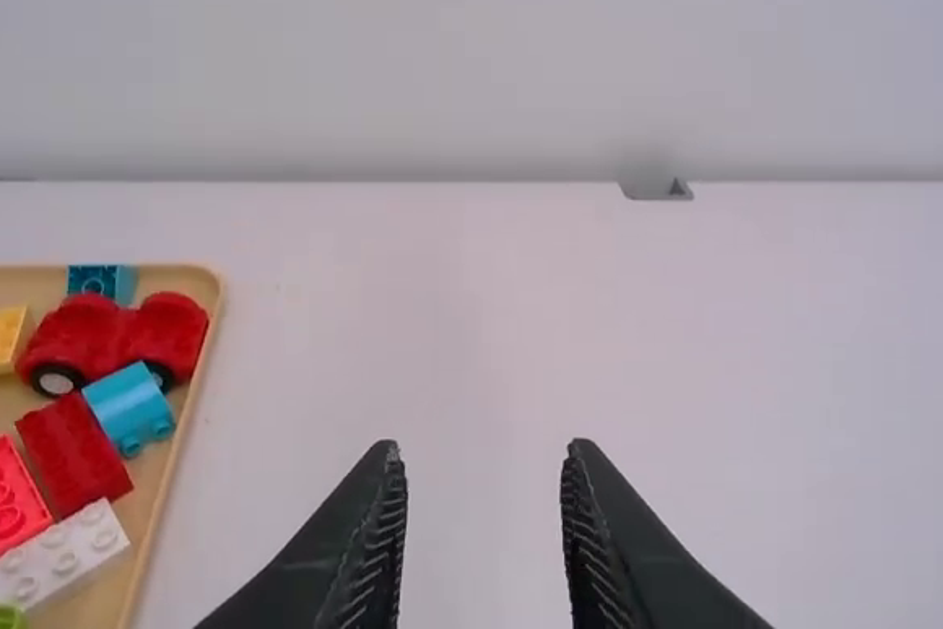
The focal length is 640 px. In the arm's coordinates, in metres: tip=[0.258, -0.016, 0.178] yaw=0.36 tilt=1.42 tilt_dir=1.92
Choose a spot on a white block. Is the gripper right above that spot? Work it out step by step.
White block: pixel (44, 561)
Where the gripper would land: below the image
Error right in the image ≈ -0.185 m
Error up in the image ≈ 0.092 m
Image right, in the arm's axes = (cos(yaw), sin(yaw)) = (cos(0.36), sin(0.36)) = (0.936, 0.352)
Image up, in the arm's axes = (-sin(yaw), cos(yaw)) = (-0.352, 0.936)
Move = error right × image right + error up × image up = -0.185 × (0.936, 0.352) + 0.092 × (-0.352, 0.936) = (-0.206, 0.021) m
Target = tip + move = (0.258, -0.016) + (-0.206, 0.021) = (0.052, 0.005) m
Length of the move = √((-0.206)² + 0.021²) = 0.207 m
Lined up (within 0.02 m)? 0.207 ≥ 0.02, so no
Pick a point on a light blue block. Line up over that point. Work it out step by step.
Light blue block: pixel (130, 407)
Where the gripper would land: below the image
Error right in the image ≈ -0.173 m
Error up in the image ≈ 0.165 m
Image right, in the arm's axes = (cos(yaw), sin(yaw)) = (cos(0.36), sin(0.36)) = (0.936, 0.352)
Image up, in the arm's axes = (-sin(yaw), cos(yaw)) = (-0.352, 0.936)
Move = error right × image right + error up × image up = -0.173 × (0.936, 0.352) + 0.165 × (-0.352, 0.936) = (-0.220, 0.094) m
Target = tip + move = (0.258, -0.016) + (-0.220, 0.094) = (0.038, 0.078) m
Length of the move = √((-0.220)² + 0.094²) = 0.239 m
Lined up to begin with (within 0.02 m)? 0.239 ≥ 0.02, so no
